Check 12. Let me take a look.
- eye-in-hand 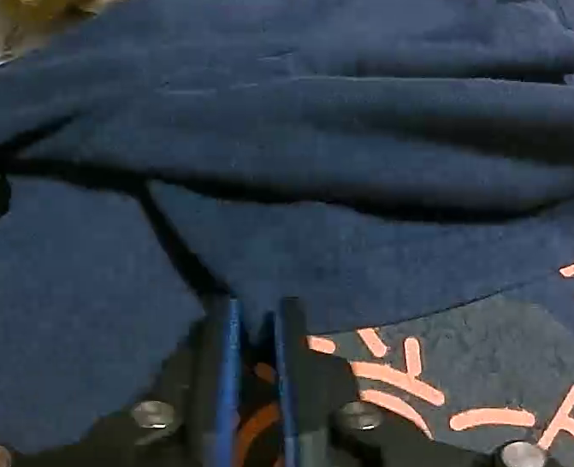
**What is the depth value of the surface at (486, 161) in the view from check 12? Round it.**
16 cm

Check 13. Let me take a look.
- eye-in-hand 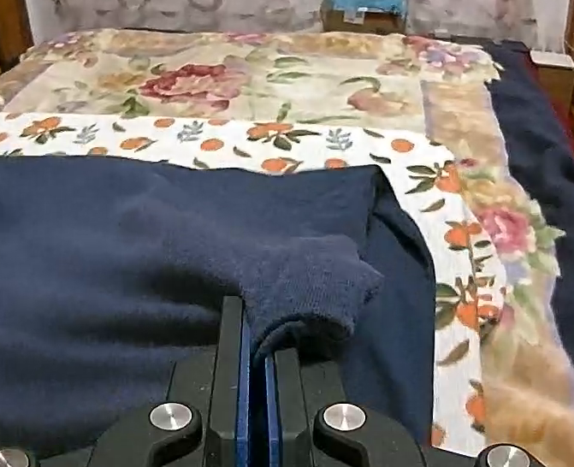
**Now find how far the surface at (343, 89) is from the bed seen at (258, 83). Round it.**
20 cm

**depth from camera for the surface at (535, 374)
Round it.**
53 cm

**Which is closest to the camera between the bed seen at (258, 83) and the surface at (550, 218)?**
the surface at (550, 218)

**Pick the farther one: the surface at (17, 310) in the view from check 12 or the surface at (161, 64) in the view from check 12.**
the surface at (161, 64) in the view from check 12

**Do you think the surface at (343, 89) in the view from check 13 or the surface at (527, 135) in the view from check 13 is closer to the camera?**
the surface at (527, 135) in the view from check 13

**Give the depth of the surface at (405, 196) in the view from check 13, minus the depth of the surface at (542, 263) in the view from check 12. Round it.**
22 cm

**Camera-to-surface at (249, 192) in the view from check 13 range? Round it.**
35 cm

